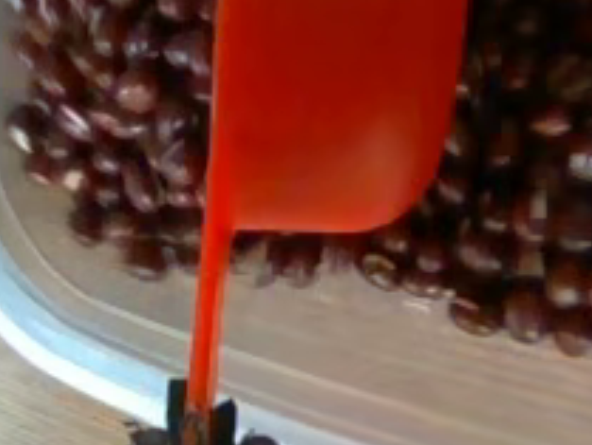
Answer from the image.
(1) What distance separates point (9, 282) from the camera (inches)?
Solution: Around 5.5 in
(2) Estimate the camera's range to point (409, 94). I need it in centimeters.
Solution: Around 10.2 cm
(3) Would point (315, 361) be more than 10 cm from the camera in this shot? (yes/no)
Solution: Yes
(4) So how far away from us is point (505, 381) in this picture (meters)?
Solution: Around 0.182 m
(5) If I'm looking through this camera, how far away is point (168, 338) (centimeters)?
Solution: Around 13.4 cm
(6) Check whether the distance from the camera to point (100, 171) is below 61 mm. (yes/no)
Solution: No
